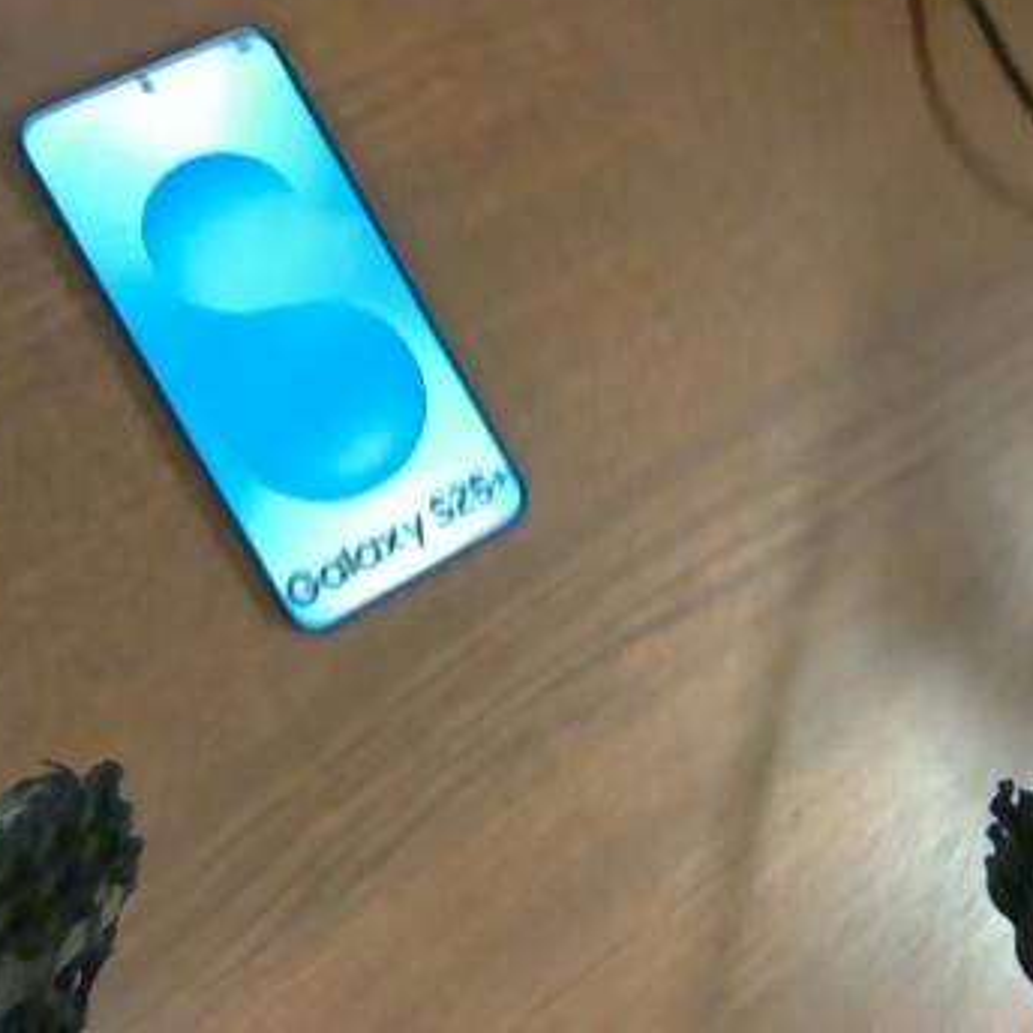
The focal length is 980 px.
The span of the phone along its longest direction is 15.7 centimeters.
